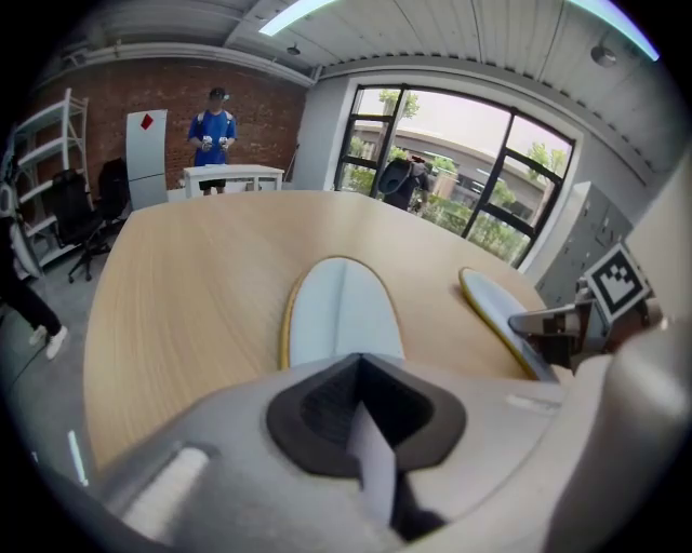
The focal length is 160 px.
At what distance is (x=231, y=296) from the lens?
4.93 inches

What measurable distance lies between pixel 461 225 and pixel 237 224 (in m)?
2.539

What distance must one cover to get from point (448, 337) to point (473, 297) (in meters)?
0.109

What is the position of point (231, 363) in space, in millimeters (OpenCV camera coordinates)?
(-77, 58, 82)

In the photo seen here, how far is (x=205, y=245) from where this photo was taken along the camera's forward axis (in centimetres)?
17.5

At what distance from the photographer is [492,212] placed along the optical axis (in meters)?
1.672

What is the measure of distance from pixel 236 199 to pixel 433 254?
0.547 m

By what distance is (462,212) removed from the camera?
1.934 meters

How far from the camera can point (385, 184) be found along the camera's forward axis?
165.7 cm

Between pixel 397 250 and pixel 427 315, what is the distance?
16.9 centimetres

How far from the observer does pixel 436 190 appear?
205.0 centimetres

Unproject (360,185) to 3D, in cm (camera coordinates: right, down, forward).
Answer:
(14.3, -161.7, 274.7)

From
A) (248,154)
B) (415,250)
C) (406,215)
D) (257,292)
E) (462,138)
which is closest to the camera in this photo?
(257,292)

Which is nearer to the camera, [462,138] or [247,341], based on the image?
[247,341]

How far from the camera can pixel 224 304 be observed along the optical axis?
0.116m

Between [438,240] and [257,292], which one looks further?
[438,240]

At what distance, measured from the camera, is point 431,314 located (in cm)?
17.5
